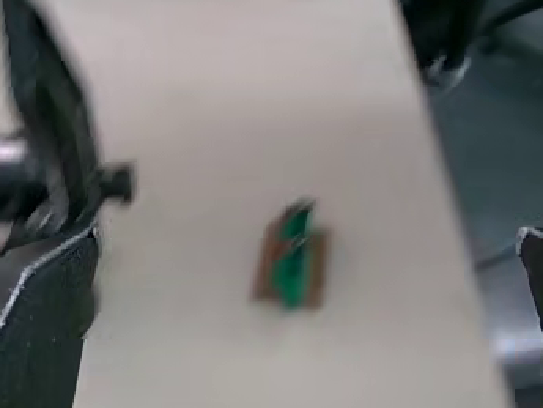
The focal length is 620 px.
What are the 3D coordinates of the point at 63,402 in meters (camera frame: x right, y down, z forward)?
(-0.028, 0.027, 0.082)

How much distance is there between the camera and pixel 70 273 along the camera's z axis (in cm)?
8.7

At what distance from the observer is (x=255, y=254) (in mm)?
269

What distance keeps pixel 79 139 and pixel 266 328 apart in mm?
104

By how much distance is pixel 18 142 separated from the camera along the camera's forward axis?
20.3 cm

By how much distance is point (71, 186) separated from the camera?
0.634 ft

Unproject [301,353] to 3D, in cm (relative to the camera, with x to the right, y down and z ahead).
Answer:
(1.1, 5.7, 23.8)

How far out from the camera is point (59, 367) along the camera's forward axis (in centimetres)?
8.0

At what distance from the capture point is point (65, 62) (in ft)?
0.612

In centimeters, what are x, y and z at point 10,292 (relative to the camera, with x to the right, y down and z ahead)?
(-3.0, 1.0, 7.0)

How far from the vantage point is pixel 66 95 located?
0.606 ft

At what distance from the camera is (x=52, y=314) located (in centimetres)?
7.9

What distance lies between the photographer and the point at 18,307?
0.070 meters

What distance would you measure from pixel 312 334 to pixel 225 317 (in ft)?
0.115

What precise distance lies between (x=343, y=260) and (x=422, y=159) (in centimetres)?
8.1
